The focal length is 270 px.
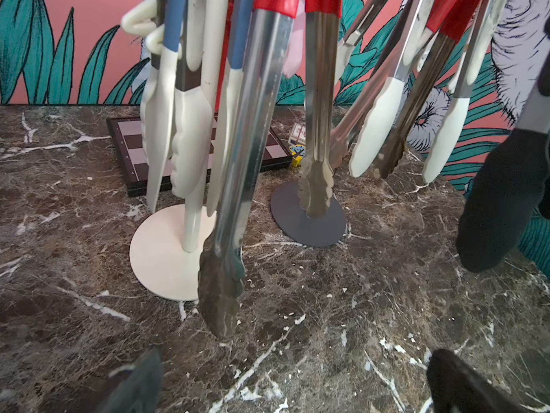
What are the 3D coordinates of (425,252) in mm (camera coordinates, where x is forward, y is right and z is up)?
(492, 281, -81)

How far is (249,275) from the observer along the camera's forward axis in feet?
1.228

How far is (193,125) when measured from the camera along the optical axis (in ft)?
0.622

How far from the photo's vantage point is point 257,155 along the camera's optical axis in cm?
14.1

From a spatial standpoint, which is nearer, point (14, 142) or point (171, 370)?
point (171, 370)

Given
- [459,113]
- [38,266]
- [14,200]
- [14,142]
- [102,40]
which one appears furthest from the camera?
[102,40]

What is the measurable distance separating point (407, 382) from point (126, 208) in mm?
429

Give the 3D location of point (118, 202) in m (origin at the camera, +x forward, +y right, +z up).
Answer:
(0.395, -0.216, 0.006)

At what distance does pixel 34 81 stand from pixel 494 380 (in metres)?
0.834

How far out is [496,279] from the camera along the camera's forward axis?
49.8 centimetres

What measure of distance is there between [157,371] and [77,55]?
56.3 cm

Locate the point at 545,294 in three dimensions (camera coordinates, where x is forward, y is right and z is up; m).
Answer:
(0.507, 0.536, -0.163)

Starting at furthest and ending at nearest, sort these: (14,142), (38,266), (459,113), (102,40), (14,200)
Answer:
(102,40)
(14,142)
(14,200)
(38,266)
(459,113)

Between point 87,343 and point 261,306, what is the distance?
183mm

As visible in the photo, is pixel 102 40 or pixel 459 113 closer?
pixel 459 113

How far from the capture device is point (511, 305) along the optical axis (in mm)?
464

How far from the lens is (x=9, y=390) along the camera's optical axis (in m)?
0.249

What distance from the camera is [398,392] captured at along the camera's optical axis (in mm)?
325

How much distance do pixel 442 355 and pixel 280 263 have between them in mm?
319

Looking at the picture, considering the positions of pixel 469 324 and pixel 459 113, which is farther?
pixel 469 324

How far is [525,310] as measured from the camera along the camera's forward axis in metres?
0.465

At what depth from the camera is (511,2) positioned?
1.909 feet

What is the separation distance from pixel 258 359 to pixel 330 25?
308 millimetres
